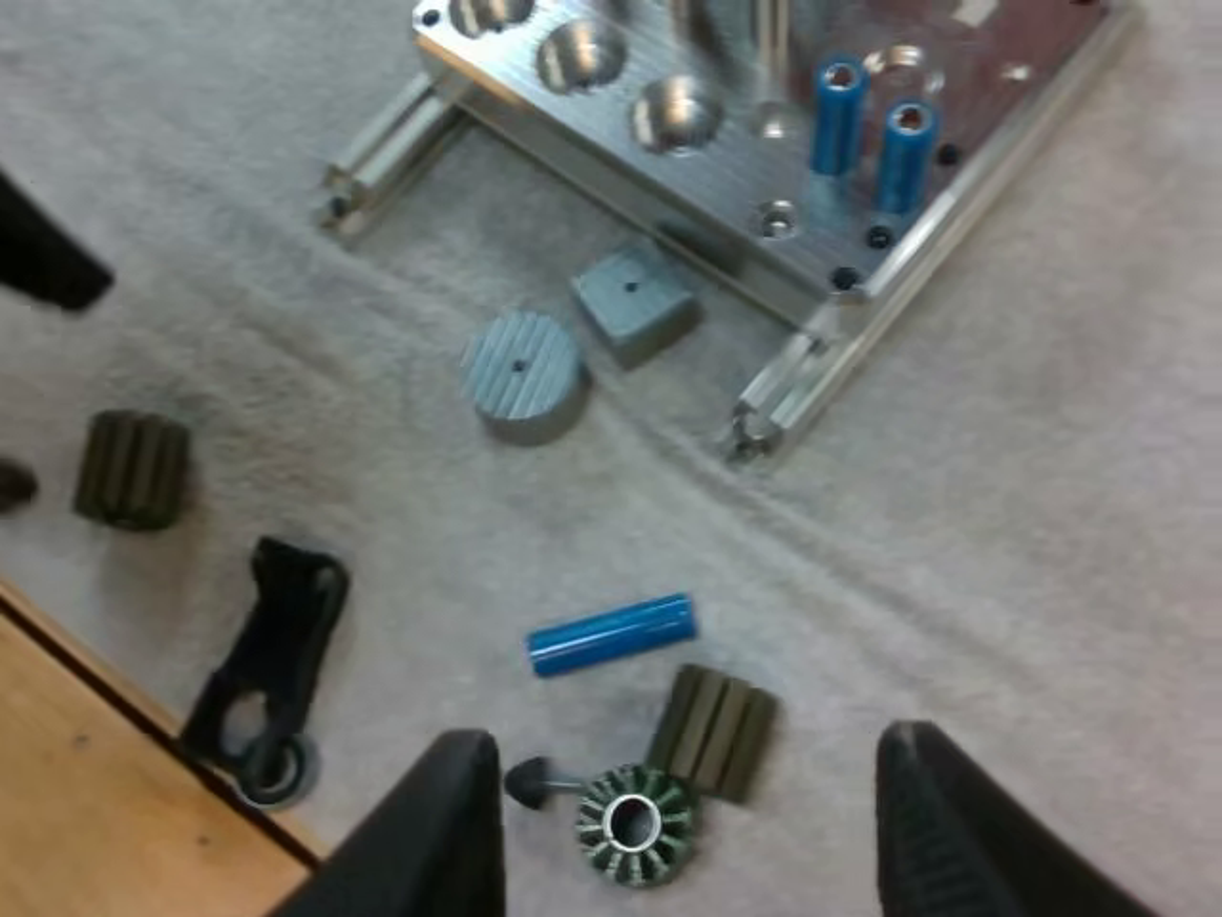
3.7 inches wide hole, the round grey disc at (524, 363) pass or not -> yes
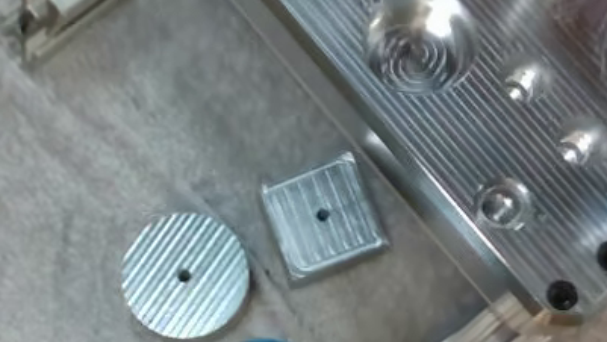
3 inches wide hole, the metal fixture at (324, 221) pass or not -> yes
